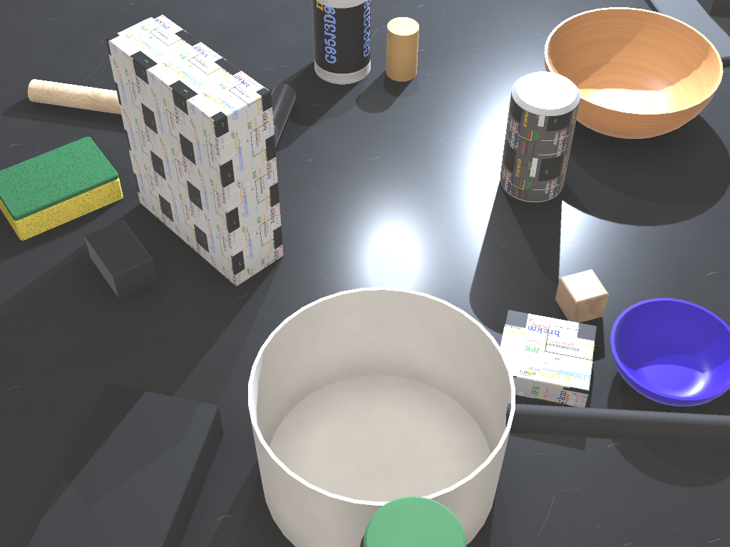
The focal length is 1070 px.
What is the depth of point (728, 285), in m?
1.03
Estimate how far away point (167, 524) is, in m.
0.81
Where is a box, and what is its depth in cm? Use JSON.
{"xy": [549, 357], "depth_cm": 93.4}
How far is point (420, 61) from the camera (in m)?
1.26
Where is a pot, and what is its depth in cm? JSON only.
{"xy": [404, 414], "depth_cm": 92.0}
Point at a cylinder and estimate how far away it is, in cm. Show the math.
Location: (402, 48)
Edge pixels: (401, 81), (403, 17)
Apparent size = sqrt((403 - 401)^2 + (81 - 17)^2) = 64 px
Physical size: about 7.2 cm
Depth = focal length * physical size / apparent size = 1070 * 7.2 / 64 = 120.4 cm
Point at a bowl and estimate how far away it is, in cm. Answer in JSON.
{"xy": [672, 351], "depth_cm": 96.7}
